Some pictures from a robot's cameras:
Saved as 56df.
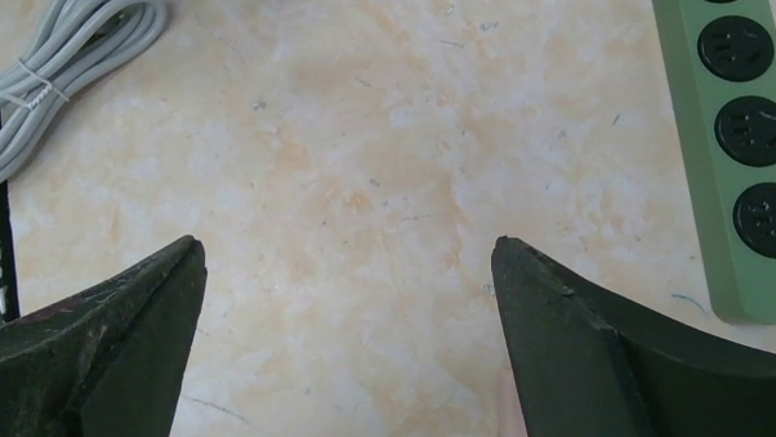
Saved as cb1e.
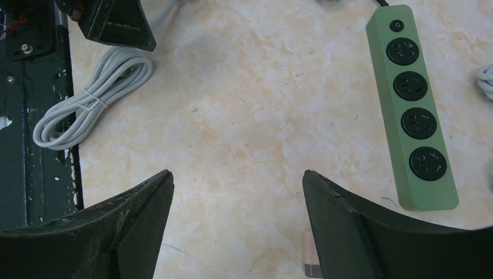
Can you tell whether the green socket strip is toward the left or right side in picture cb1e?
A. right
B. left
A.
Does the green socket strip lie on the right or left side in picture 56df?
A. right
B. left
A.
